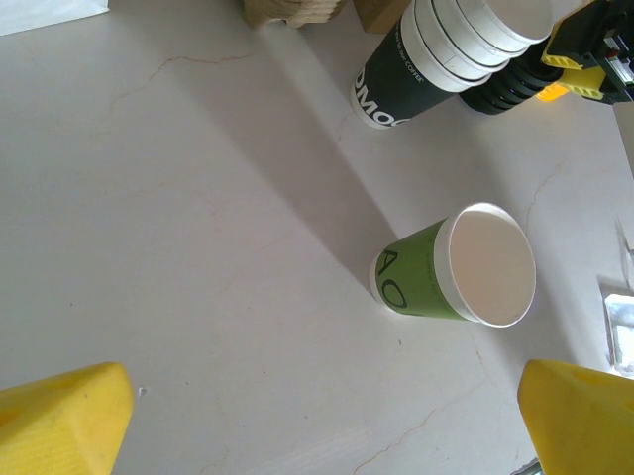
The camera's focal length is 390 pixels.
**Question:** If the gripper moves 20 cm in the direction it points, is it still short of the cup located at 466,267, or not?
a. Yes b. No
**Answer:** b. No

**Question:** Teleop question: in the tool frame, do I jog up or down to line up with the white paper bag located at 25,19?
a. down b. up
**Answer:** b. up

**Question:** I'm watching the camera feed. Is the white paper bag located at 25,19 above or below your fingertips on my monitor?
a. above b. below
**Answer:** a. above

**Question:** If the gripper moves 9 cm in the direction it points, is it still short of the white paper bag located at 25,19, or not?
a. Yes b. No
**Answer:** a. Yes

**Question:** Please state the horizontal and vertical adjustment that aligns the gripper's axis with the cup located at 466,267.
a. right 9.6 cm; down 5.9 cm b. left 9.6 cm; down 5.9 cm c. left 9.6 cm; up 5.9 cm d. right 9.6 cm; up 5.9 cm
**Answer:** a. right 9.6 cm; down 5.9 cm

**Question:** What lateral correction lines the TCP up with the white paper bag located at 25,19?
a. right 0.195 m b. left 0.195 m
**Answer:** b. left 0.195 m

